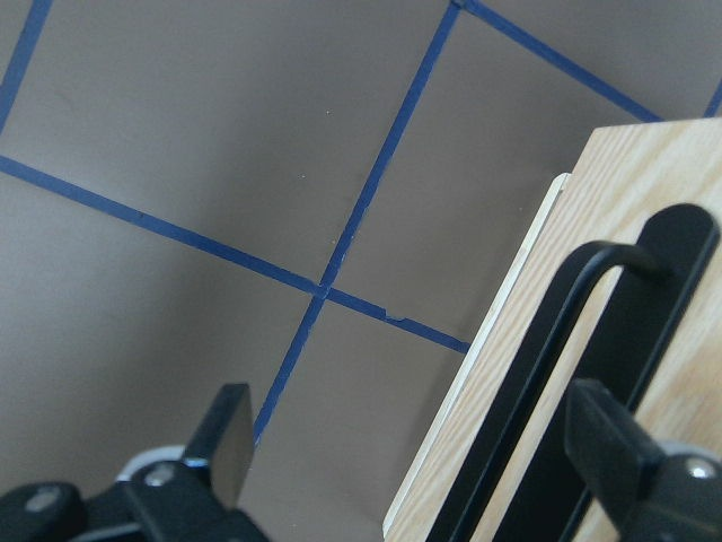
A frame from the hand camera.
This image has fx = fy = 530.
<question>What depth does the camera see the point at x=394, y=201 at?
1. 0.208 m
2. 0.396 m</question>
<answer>2. 0.396 m</answer>
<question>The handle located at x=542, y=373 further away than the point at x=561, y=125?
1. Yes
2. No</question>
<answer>2. No</answer>
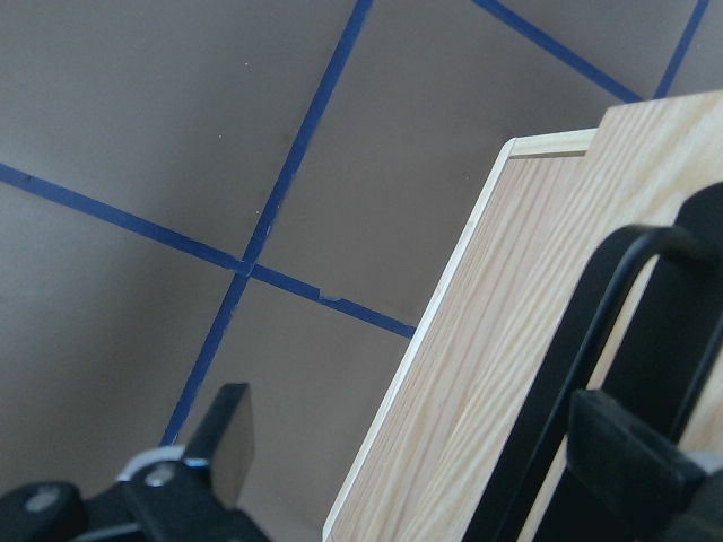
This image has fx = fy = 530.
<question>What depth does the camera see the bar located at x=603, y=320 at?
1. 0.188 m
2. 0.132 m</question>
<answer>2. 0.132 m</answer>
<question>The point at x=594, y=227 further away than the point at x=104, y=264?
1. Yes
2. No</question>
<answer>2. No</answer>
